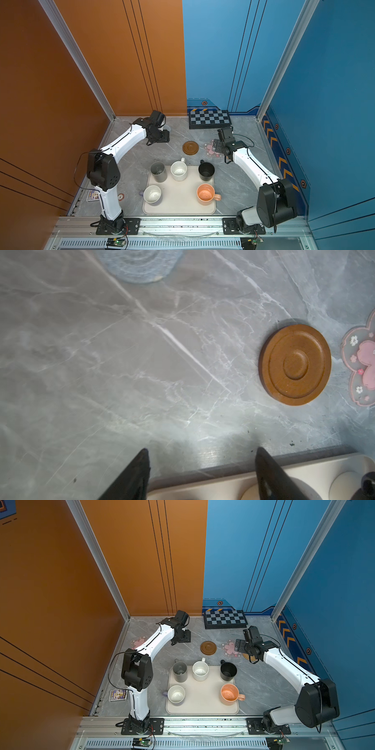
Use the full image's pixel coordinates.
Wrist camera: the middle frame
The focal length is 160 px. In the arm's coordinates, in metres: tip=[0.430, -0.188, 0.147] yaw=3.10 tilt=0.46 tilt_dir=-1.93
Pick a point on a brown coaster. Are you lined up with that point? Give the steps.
Brown coaster: pixel (294, 364)
Spot straight below the gripper: (186, 401)
Error right in the image ≈ 0.158 m
Error up in the image ≈ 0.046 m
Image right, in the arm's axes = (cos(yaw), sin(yaw)) = (cos(3.10), sin(3.10)) = (-0.999, 0.042)
Image up, in the arm's axes = (-sin(yaw), cos(yaw)) = (-0.042, -0.999)
Move = error right · image right + error up · image up = 0.158 · (-0.999, 0.042) + 0.046 · (-0.042, -0.999) = (-0.160, -0.039) m
Target = tip + move = (0.430, -0.188) + (-0.160, -0.039) = (0.270, -0.227) m
Distance to move = √((-0.160)² + (-0.039)²) = 0.165 m
Lined up (within 0.02 m)? 0.165 ≥ 0.02, so no
